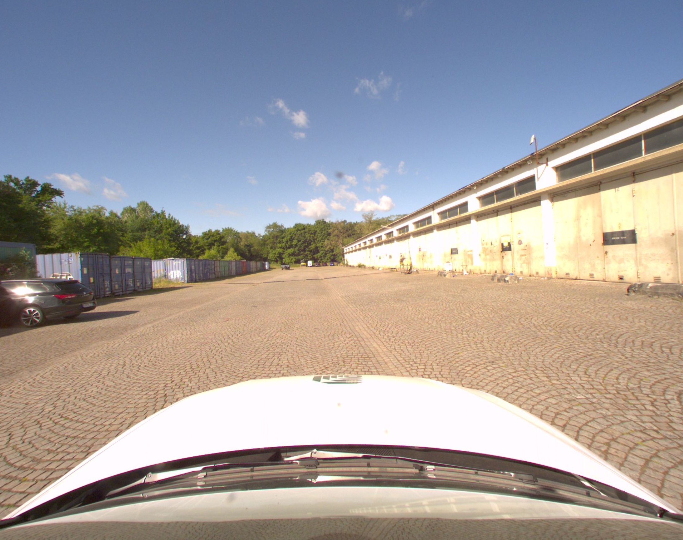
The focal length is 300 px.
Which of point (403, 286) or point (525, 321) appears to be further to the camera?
point (403, 286)

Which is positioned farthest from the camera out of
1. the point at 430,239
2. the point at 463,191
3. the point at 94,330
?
the point at 430,239

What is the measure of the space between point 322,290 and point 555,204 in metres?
11.7

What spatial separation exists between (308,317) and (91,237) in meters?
55.9

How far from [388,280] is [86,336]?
16360mm

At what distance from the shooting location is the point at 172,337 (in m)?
6.75

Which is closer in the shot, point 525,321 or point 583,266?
point 525,321

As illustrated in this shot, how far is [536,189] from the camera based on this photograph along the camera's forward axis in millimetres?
14278

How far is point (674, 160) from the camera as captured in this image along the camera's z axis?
900 cm

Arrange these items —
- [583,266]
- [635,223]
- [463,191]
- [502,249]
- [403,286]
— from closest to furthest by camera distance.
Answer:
[635,223] < [583,266] < [403,286] < [502,249] < [463,191]

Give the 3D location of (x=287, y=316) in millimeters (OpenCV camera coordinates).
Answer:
(-1560, 1291, 8633)

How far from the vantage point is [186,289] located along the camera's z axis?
22829 mm

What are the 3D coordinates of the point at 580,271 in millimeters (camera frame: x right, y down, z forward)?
(9486, 32, 12374)

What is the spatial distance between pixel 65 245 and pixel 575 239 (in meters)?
59.4

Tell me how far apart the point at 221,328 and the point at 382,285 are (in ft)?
37.8

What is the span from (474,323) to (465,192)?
1602cm

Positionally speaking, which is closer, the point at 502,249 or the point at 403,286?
the point at 403,286

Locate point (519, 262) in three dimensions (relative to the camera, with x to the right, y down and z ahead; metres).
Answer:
(9.12, -0.39, 15.81)

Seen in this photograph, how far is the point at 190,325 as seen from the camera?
8.03m

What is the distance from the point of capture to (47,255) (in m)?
15.7

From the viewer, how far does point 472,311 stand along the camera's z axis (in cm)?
776

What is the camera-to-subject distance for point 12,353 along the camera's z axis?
6073 mm

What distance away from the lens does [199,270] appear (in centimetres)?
3458
